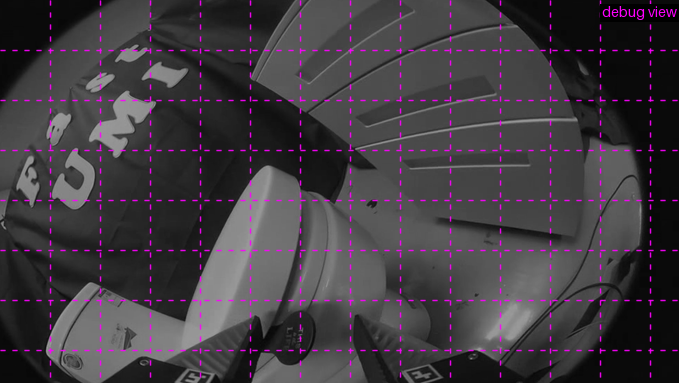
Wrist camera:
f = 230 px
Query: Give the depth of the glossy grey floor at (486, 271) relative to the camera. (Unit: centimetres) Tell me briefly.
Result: About 40.4 cm from the camera.
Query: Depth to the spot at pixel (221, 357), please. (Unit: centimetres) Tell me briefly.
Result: About 6.8 cm.
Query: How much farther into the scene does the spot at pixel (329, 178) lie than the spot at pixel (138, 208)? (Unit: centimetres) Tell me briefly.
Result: My estimate is 50.0 cm.
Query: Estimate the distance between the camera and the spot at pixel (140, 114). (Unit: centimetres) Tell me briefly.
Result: It's about 74.6 cm away.
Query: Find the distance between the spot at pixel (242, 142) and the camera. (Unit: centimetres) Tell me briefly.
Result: It's 100.0 cm away.
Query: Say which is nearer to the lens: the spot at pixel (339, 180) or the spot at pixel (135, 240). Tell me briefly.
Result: Closer: the spot at pixel (135, 240)
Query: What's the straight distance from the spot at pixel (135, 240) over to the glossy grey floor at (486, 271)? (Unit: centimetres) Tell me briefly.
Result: They're about 126.3 cm apart.
